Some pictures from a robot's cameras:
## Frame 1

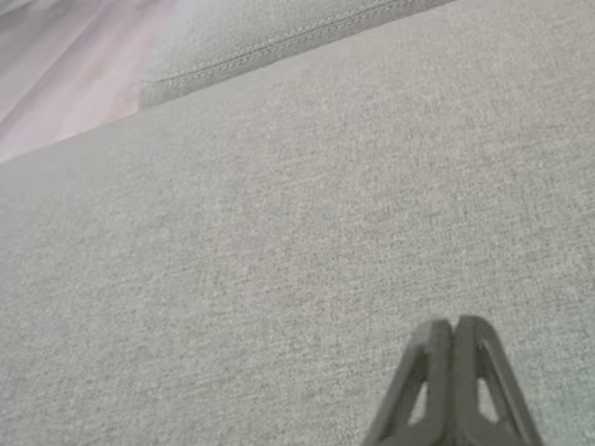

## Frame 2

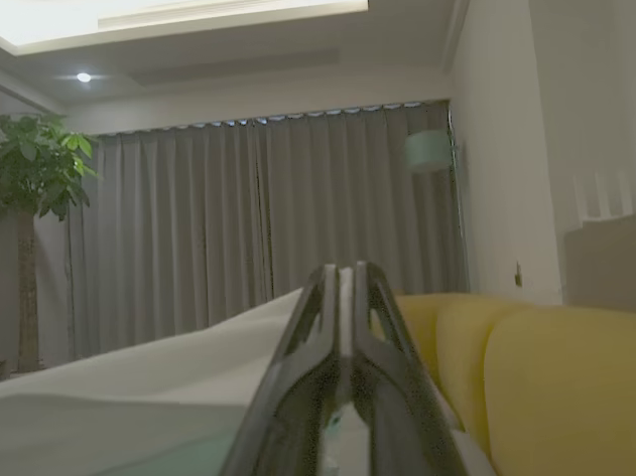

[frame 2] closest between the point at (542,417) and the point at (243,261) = point at (542,417)
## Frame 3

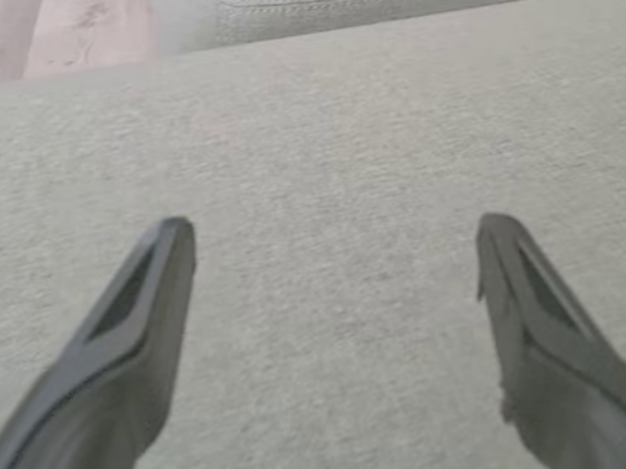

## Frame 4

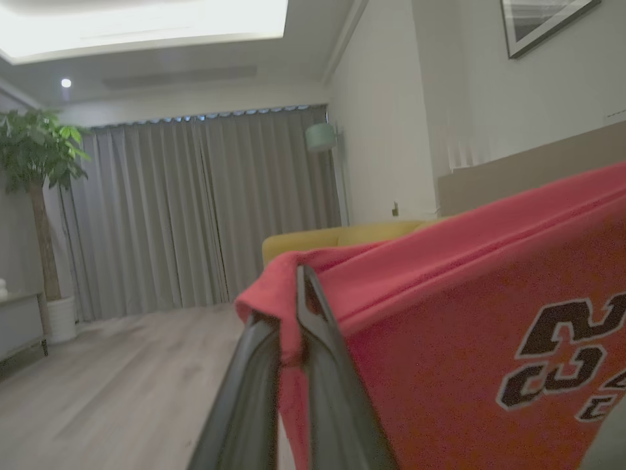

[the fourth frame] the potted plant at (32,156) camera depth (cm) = 229.5
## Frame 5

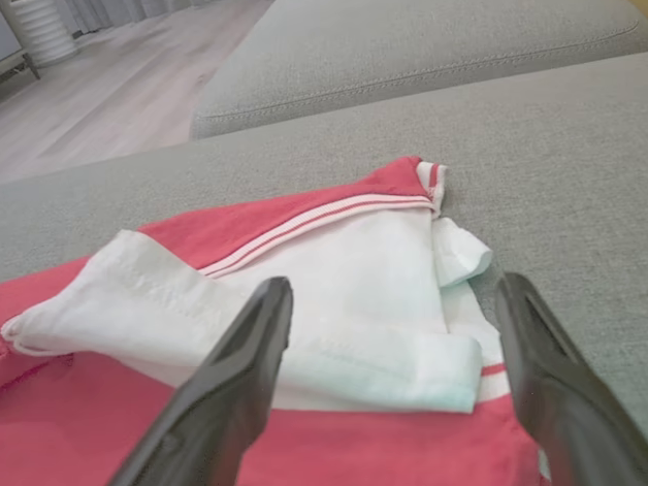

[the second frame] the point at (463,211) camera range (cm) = 333.2
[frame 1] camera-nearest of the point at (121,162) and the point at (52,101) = point at (121,162)
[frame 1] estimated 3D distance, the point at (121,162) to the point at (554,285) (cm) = 23.5
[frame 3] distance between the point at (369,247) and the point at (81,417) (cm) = 13.7
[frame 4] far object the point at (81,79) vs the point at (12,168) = point at (81,79)
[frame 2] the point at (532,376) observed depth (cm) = 88.8
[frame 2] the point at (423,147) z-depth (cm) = 297.1
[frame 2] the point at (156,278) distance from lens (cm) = 369.6
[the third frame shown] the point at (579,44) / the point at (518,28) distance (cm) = 3.7
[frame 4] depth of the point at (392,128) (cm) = 216.9
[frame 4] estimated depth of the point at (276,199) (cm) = 348.6
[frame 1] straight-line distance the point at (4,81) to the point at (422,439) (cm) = 255.2
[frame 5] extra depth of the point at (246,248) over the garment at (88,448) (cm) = 3.9
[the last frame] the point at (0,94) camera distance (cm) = 279.8
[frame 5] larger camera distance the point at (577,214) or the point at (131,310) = point at (577,214)
